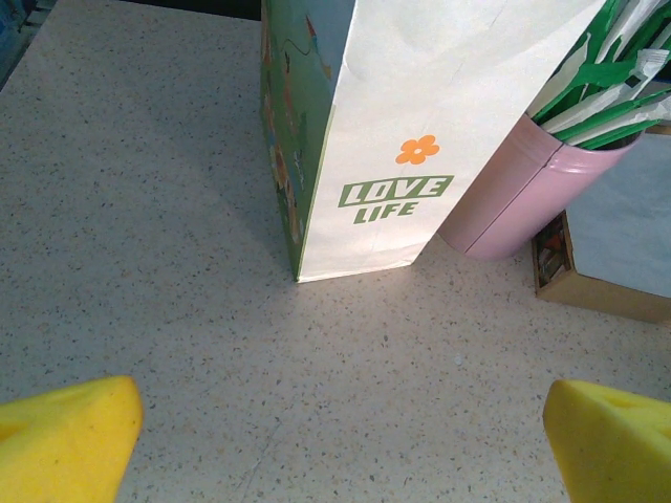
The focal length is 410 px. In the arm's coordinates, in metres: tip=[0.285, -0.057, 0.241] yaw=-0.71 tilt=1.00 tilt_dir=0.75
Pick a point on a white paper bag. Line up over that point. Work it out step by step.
White paper bag: at (419, 127)
Going straight down, the gripper lands at: (287, 456)
Gap right in the picture ≈ 0.049 m
Gap up in the picture ≈ 0.142 m
Picture right, in the arm's axes = (cos(yaw), sin(yaw)) = (cos(-0.71), sin(-0.71)) = (0.758, -0.652)
Picture up, in the arm's axes = (-sin(yaw), cos(yaw)) = (0.652, 0.758)
Move = gap right * picture right + gap up * picture up = 0.049 * (0.758, -0.652) + 0.142 * (0.652, 0.758) = (0.130, 0.076) m
Target = tip + move = (0.285, -0.057) + (0.130, 0.076) = (0.415, 0.019) m
Length of the move = sqrt(0.130^2 + 0.076^2) = 0.151 m
Lined up already (within 0.02 m)? 0.151 >= 0.02, so no
